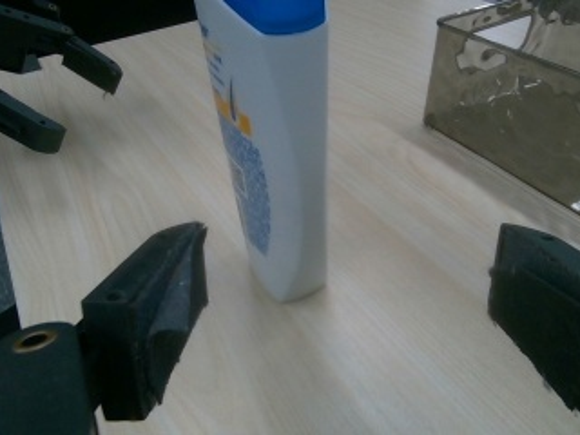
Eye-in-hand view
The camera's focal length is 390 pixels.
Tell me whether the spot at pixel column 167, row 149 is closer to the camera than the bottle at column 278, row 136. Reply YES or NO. NO.
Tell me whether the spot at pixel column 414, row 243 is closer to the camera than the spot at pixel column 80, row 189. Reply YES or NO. YES.
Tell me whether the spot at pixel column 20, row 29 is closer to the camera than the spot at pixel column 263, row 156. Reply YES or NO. NO.
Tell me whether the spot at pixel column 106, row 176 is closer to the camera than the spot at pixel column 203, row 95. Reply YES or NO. YES.
